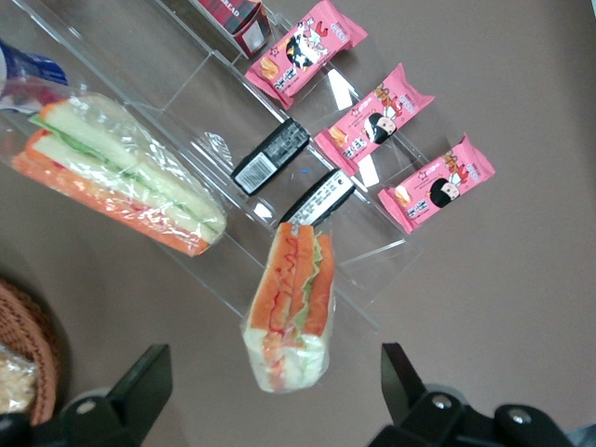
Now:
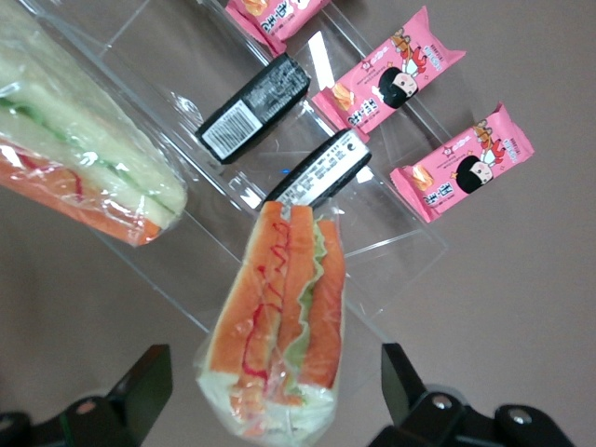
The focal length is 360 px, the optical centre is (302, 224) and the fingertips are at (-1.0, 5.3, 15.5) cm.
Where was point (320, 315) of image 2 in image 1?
[315, 297]
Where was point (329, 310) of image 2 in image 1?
[322, 294]
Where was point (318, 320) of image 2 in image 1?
[314, 300]
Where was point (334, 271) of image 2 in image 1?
[326, 270]
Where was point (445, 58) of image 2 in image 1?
[417, 103]
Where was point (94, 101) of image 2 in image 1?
[169, 165]
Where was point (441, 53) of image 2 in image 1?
[414, 100]
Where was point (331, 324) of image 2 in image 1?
[322, 303]
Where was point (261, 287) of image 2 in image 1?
[278, 281]
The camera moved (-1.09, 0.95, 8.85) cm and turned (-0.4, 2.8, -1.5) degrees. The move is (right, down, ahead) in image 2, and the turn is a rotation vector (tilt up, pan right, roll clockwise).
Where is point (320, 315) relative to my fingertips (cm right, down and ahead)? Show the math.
Match in image 1: (315, 297)
Lens distortion: small
Corrected for the turn = (315, 297) rotated by (0.4, -2.8, 1.5) degrees = (296, 294)
Disparity in x = 296 - 320 = -24 px
Pixels from centre = 296 - 302 = -6 px
Depth = (focal length × move right - pixels from centre × move ahead) / disparity = (360 × (-1.09) - (-6) × 8.85) / (-24) = (-392.4 - (-53.1)) / (-24) = -339.3 / (-24) = 14.1 cm
Right of the camera = (x - centre x) × depth / focal length = (320 - 302) × 14.1 / 360 = 0.7 cm
Down from the camera = (y - centre y) × depth / focal length = (315 - 224) × 14.1 / 360 = 3.6 cm
Offset = (right, down, depth) - fingertips = (0.7, 3.6, 14.1) - (-1.0, 5.3, 15.5) = (1.7, -1.7, -1.4) cm
Between the fingers? no
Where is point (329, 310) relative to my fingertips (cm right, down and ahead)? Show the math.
Match in image 1: (322, 294)
Lens distortion: small
Corrected for the turn = (322, 294) rotated by (0.4, -2.8, 1.5) degrees = (303, 292)
Disparity in x = 303 - 329 = -26 px
Pixels from centre = 303 - 302 = 1 px
Depth = (focal length × move right - pixels from centre × move ahead) / disparity = (360 × (-1.09) - 1 × 8.85) / (-26) = (-392.4 - 8.85) / (-26) = -401.25 / (-26) = 15.4 cm
Right of the camera = (x - centre x) × depth / focal length = (329 - 302) × 15.4 / 360 = 1.2 cm
Down from the camera = (y - centre y) × depth / focal length = (310 - 224) × 15.4 / 360 = 3.7 cm
Offset = (right, down, depth) - fingertips = (1.2, 3.7, 15.4) - (-1.0, 5.3, 15.5) = (2.2, -1.6, -0.1) cm
Between the fingers? maybe
